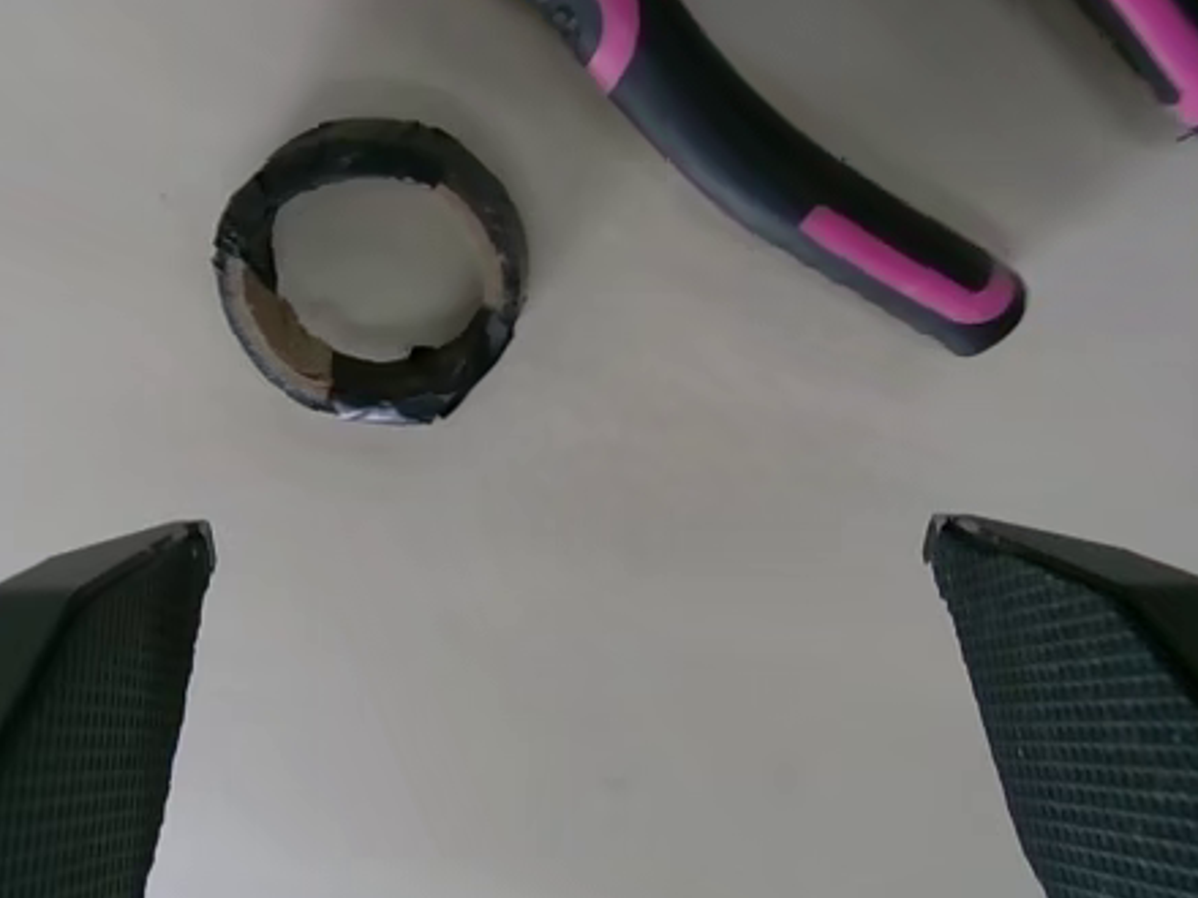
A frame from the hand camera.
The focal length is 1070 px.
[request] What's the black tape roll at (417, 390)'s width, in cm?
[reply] 3.9 centimetres wide.
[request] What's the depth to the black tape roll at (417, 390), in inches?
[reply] It's about 5.8 inches away.
